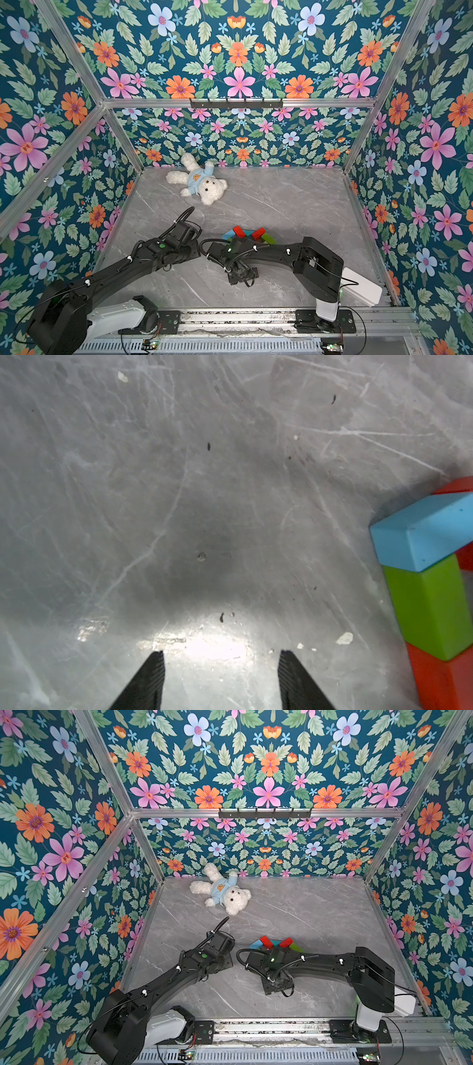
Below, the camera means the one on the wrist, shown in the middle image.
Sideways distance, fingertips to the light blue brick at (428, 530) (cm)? 12.2 centimetres to the right.
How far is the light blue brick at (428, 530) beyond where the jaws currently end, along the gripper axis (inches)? Approx. 2.5 inches.
